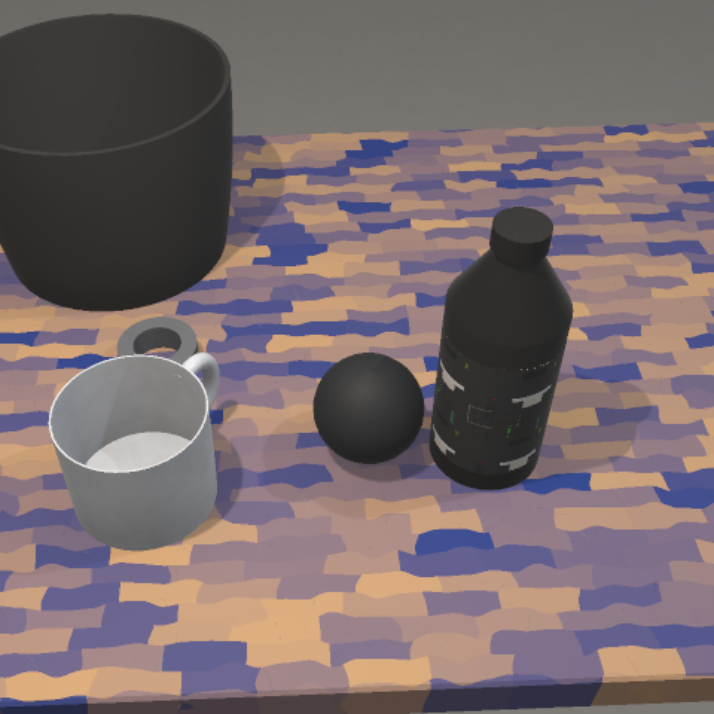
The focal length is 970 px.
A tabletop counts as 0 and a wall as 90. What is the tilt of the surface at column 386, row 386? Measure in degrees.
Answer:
24°.
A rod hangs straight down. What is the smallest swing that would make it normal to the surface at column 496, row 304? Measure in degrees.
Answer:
59°.
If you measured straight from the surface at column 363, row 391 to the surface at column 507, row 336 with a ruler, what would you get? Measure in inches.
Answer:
3.7 inches.
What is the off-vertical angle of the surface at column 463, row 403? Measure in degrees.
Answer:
0°.
